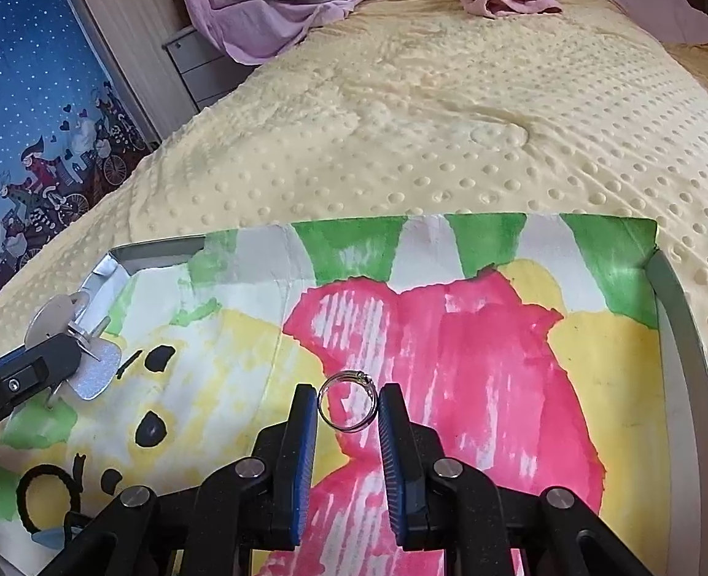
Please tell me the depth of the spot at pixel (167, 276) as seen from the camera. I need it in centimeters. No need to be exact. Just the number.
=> 23
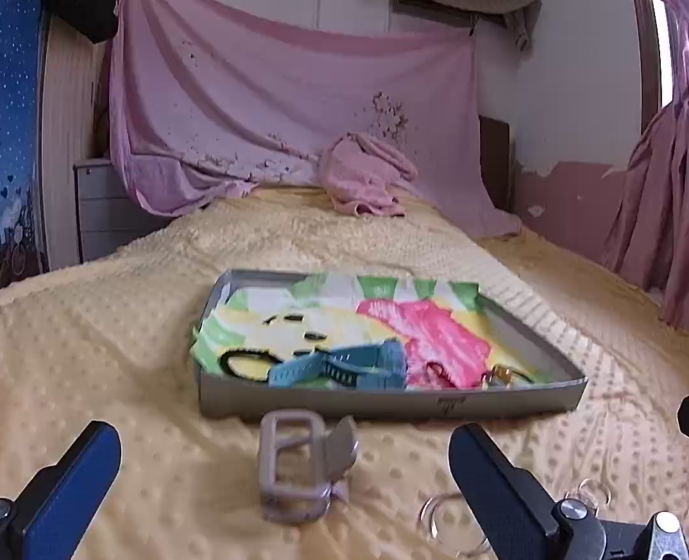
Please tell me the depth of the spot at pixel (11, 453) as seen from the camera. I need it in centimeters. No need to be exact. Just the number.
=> 15
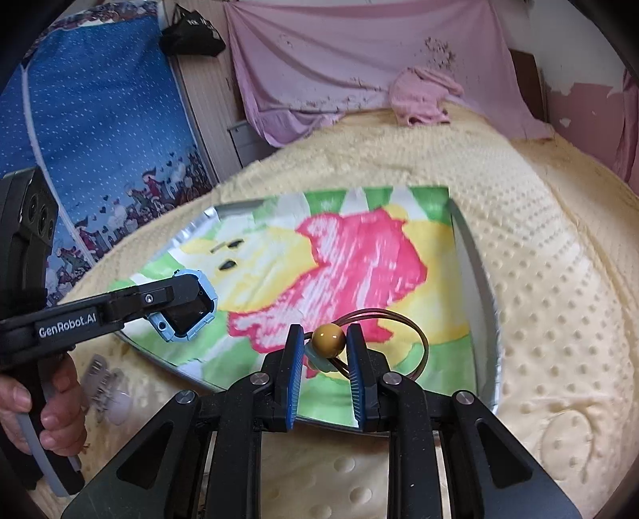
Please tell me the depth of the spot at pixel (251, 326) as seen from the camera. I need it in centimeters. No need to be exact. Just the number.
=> 19
